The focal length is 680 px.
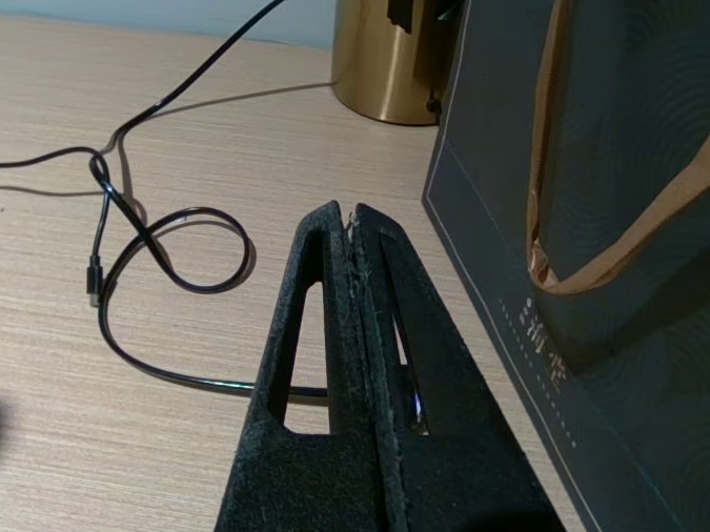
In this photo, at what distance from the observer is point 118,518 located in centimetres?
29.0

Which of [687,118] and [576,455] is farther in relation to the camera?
[576,455]

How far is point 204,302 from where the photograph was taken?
1.277 ft

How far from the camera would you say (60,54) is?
1.888 feet

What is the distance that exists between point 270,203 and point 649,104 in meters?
0.265

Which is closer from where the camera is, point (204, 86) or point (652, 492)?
point (652, 492)

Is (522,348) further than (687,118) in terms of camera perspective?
Yes

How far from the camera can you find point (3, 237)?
0.408 meters

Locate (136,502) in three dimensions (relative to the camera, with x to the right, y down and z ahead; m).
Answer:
(-0.098, 0.105, 0.297)

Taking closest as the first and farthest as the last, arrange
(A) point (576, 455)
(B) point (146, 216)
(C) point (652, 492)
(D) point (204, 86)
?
(C) point (652, 492) → (A) point (576, 455) → (B) point (146, 216) → (D) point (204, 86)

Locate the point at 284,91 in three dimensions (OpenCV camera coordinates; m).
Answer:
(-0.061, -0.146, 0.563)

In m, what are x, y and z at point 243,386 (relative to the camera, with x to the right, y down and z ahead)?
(-0.059, 0.062, 0.349)

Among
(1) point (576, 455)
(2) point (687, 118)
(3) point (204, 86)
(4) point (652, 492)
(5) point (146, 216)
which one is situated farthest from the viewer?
(3) point (204, 86)

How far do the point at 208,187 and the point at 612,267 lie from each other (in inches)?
11.94

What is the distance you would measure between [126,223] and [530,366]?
26.0cm

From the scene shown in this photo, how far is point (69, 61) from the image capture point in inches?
22.35

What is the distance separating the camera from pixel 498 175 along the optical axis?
359mm

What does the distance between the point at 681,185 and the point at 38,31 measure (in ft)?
1.948

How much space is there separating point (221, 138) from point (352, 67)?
120mm

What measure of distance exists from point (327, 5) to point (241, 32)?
86 millimetres

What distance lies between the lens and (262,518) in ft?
0.237

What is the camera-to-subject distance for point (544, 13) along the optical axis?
11.87 inches

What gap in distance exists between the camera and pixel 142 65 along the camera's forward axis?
1.880 feet
